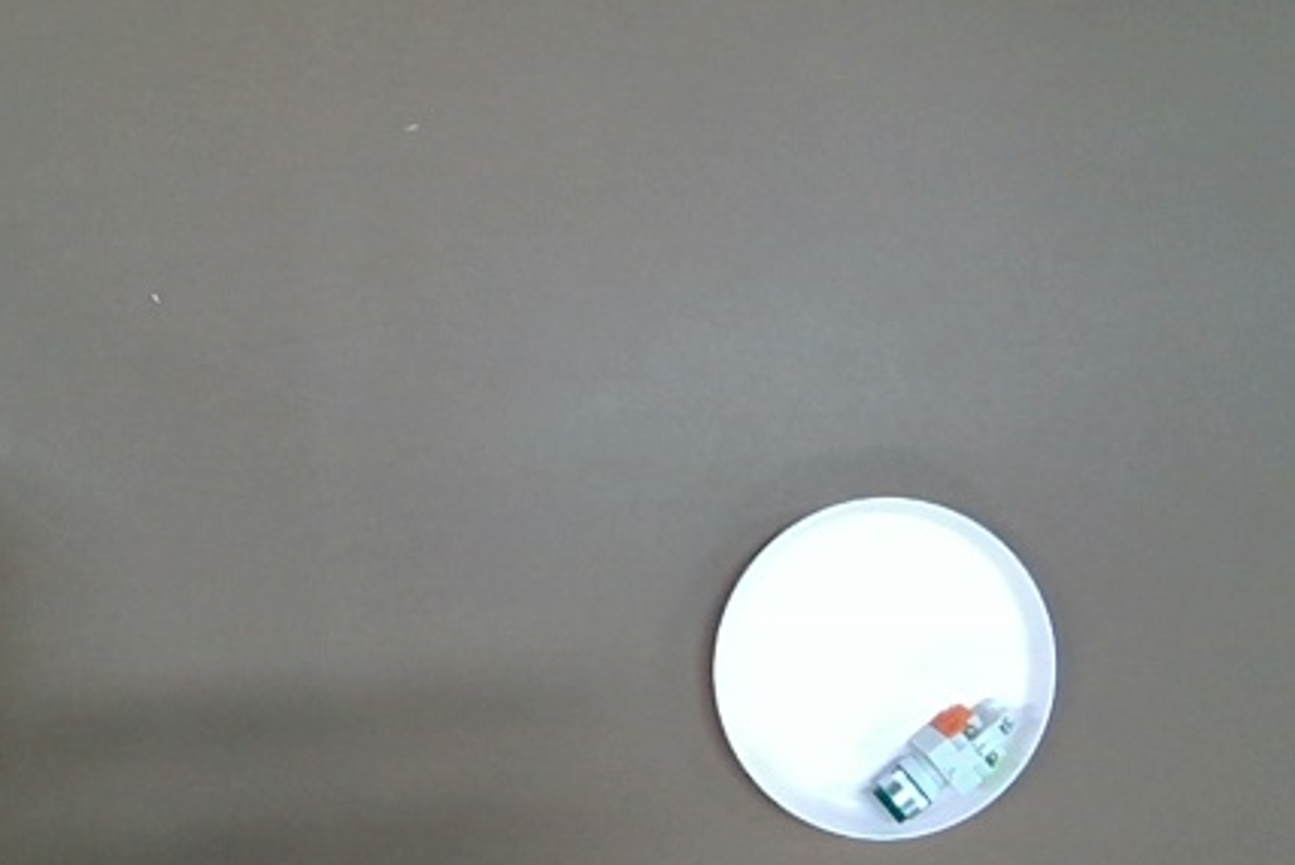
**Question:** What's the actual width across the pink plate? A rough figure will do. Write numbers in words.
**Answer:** Nineteen centimetres

